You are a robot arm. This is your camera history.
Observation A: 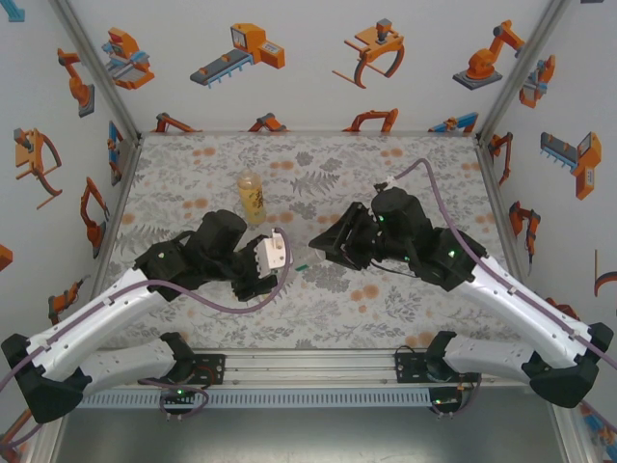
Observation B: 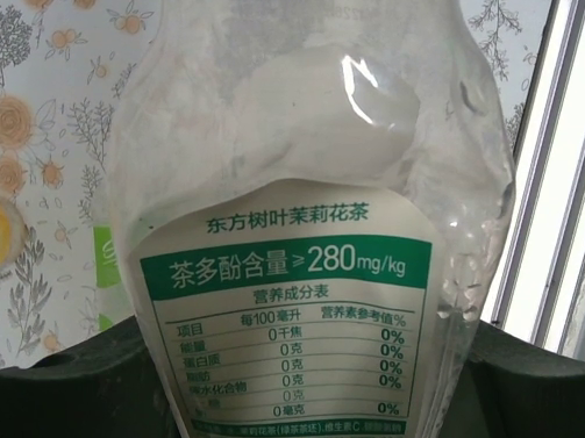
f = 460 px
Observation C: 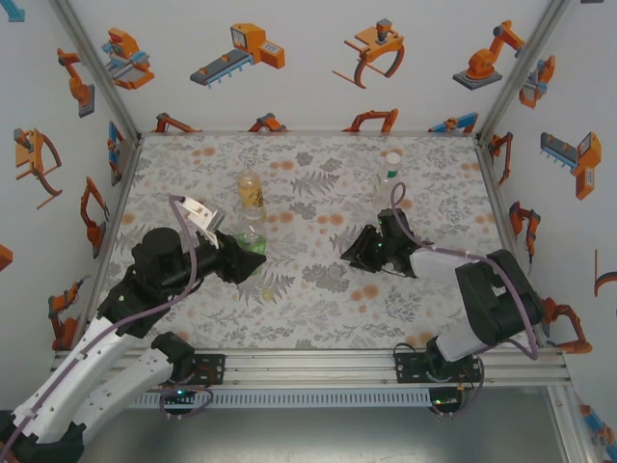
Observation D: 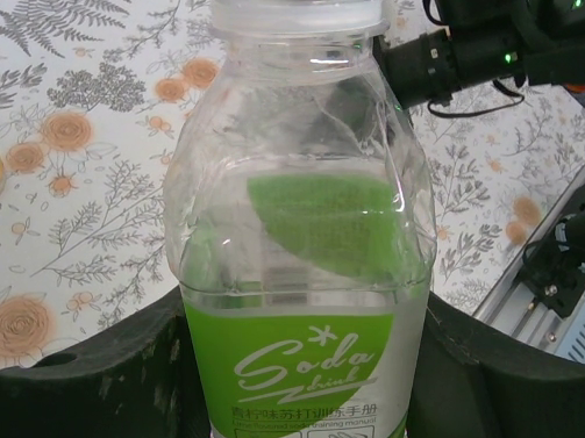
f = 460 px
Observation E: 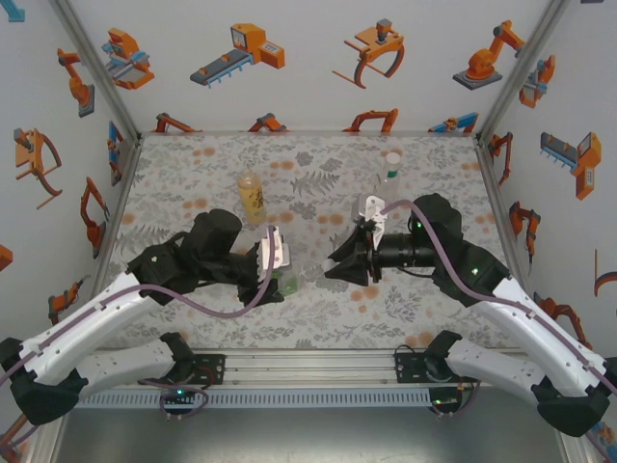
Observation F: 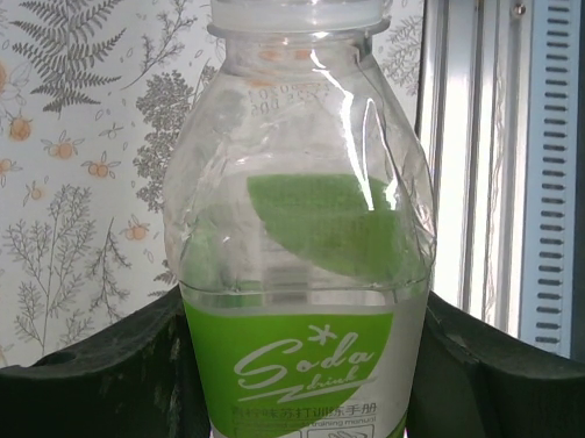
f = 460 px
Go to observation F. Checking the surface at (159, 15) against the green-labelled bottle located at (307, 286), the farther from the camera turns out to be the surface at (159, 15).
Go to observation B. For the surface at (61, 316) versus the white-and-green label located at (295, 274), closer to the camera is the white-and-green label located at (295, 274).
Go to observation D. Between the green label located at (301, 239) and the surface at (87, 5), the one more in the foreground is the green label located at (301, 239).
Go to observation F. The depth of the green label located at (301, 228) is 3.1 in.
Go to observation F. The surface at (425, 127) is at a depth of 14.7 in.
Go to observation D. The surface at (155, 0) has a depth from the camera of 19.7 in.
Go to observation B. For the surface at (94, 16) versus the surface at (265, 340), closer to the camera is the surface at (265, 340).
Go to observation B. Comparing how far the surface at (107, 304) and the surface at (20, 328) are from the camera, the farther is the surface at (20, 328).
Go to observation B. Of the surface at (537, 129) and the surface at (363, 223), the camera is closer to the surface at (363, 223).
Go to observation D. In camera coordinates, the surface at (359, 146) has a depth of 3.3 in.
